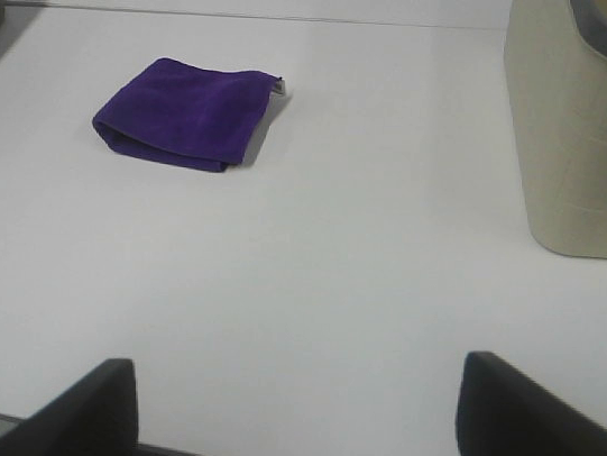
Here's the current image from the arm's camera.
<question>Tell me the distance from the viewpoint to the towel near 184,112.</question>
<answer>About 61.9 centimeters.</answer>
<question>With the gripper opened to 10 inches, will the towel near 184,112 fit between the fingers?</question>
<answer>Yep.</answer>
